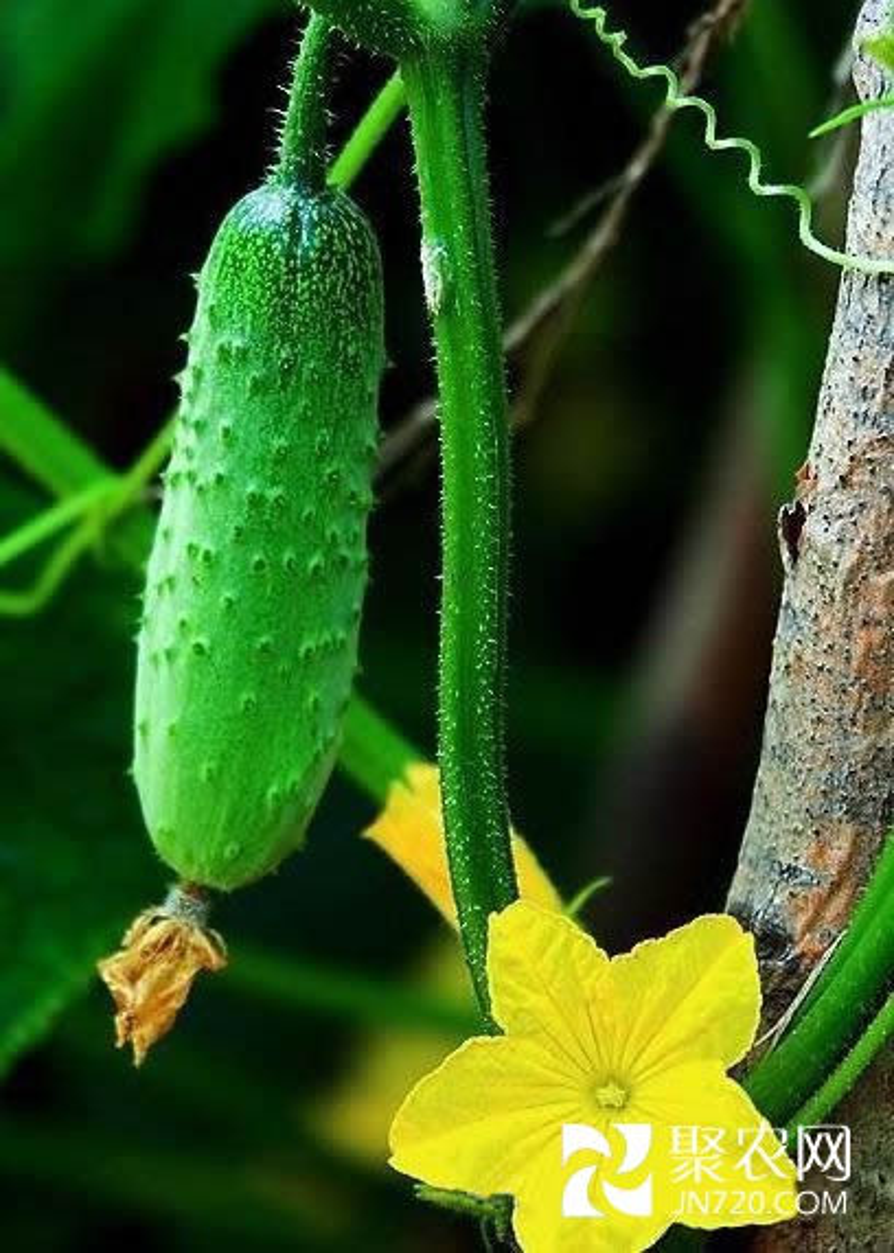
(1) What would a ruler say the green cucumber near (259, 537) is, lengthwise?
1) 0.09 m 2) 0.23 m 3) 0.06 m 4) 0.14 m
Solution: 1) 0.09 m
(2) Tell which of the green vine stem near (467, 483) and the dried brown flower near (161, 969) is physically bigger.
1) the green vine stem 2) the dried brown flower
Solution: 1) the green vine stem
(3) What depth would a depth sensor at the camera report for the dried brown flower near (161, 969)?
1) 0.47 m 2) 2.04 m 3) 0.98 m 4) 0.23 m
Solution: 1) 0.47 m
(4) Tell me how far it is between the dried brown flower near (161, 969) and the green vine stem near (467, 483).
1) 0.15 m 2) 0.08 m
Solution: 2) 0.08 m
